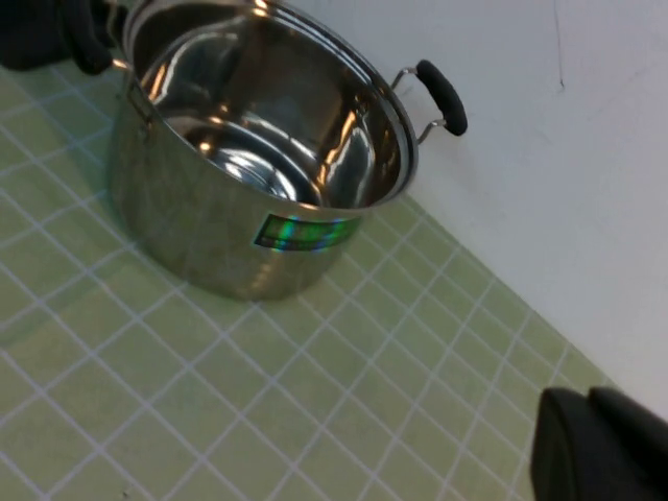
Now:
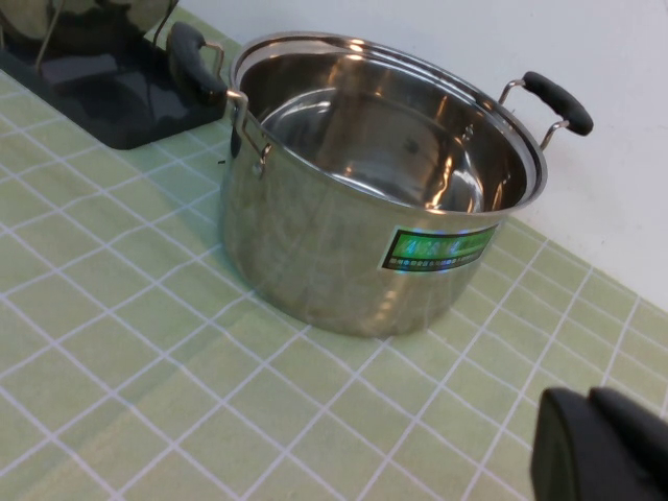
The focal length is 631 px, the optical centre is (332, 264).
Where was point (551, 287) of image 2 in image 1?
[420, 262]
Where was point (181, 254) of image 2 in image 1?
[65, 197]
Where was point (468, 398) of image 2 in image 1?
[323, 362]
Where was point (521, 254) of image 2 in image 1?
[399, 226]
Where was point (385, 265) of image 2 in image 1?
[257, 242]
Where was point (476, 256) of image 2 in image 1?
[344, 239]
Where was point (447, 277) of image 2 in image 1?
[317, 254]
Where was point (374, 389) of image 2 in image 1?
[238, 349]
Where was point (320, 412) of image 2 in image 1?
[185, 369]
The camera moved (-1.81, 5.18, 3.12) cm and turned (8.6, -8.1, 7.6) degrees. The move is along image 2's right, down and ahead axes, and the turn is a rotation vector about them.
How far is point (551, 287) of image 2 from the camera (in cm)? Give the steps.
Match in image 1: (420, 262)
Lens distortion: small
Without the rotation = (420, 262) rotated by (-8.6, 8.1, -7.6) degrees = (520, 340)
Parallax in y = 340 - 287 = 53 px
Pixels from centre = 340 - 264 = 76 px
Depth = (focal length * move down - pixels from centre * move ahead) / parallax = (631 * 5.18 - 76 * 3.12) / 53 = (3268.58 - 237.12) / 53 = 3031.46 / 53 = 57.2 cm
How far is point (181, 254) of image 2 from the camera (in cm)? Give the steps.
Match in image 1: (65, 197)
Lens distortion: small
Without the rotation = (65, 197) rotated by (-8.6, 8.1, -7.6) degrees = (165, 321)
Parallax in y = 321 - 254 = 67 px
Pixels from centre = 321 - 264 = 57 px
Depth = (focal length * move down - pixels from centre * move ahead) / parallax = (631 * 5.18 - 57 * 3.12) / 67 = (3268.58 - 177.84) / 67 = 3090.74 / 67 = 46.1 cm
